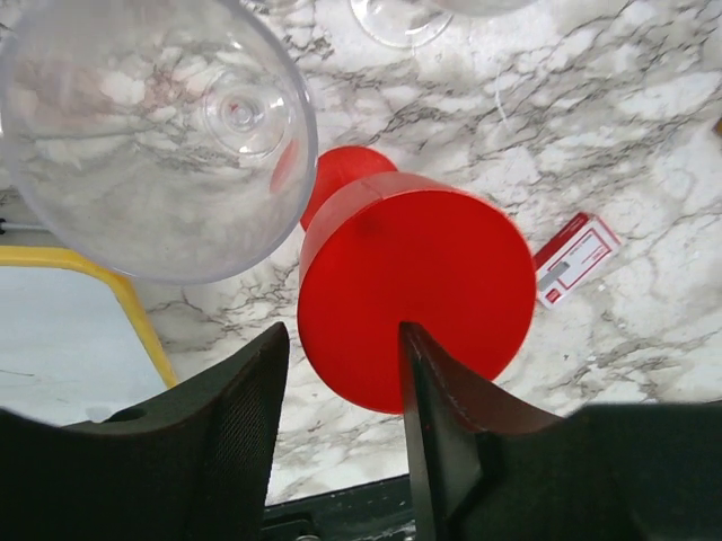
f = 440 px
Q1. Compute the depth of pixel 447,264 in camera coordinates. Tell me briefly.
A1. Looking through the camera, pixel 447,264 is about 5.7 inches away.

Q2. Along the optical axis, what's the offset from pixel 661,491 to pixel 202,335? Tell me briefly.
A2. Depth-wise, pixel 202,335 exceeds pixel 661,491 by 11.4 inches.

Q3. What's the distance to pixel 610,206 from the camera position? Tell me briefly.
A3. In this image, the depth of pixel 610,206 is roughly 12.8 inches.

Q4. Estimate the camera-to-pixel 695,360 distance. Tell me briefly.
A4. The camera is separated from pixel 695,360 by 15.7 inches.

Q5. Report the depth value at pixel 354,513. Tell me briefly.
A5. The z-distance from the camera to pixel 354,513 is 16.1 inches.

